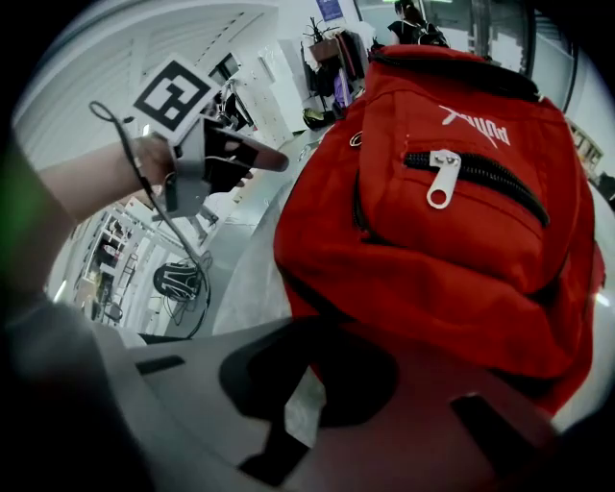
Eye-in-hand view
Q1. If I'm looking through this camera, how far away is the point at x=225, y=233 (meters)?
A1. Roughly 1.508 m.

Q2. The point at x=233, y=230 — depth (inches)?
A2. Somewhere near 57.6 in.

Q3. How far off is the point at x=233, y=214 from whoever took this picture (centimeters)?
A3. About 165.1 cm from the camera.

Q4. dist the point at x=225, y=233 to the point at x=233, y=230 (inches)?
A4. Around 5.9 in, point to point.

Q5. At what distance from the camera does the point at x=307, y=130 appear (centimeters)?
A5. Somewhere near 228.3 cm.

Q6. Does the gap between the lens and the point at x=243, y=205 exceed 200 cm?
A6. nope

